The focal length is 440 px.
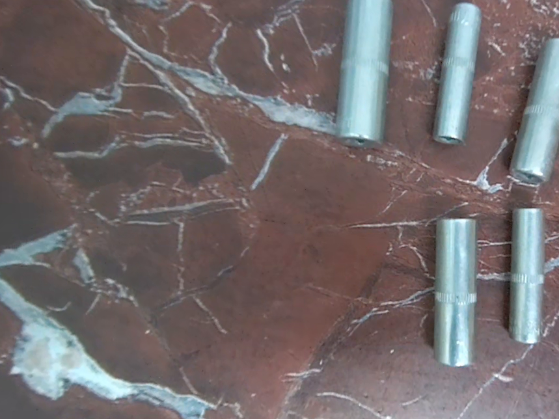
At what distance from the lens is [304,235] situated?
16.2cm

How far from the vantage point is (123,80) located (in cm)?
17.5

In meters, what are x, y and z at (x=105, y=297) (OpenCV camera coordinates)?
(-0.056, 0.028, 0.173)

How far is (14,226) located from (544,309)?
189 millimetres

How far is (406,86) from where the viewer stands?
15.9 cm

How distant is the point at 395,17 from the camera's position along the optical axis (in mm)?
160

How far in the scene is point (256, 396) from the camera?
0.162 metres

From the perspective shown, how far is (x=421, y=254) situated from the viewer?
0.508 feet

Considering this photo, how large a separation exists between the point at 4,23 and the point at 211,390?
13.7cm

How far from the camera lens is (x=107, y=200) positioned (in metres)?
0.174

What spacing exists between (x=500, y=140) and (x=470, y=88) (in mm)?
23

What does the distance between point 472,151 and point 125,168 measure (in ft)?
0.407

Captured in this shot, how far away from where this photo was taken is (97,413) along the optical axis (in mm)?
171

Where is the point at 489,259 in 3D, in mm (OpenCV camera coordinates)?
(78, 18, 150)

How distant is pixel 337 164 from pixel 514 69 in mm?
77

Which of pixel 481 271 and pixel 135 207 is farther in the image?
pixel 135 207

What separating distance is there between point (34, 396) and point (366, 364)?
111 millimetres

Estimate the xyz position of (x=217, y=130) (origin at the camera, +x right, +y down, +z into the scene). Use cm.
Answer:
(-1.9, -2.6, 16.9)

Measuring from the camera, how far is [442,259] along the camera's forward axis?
143 millimetres

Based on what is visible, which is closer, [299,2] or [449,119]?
[449,119]

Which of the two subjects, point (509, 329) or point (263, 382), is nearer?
point (509, 329)
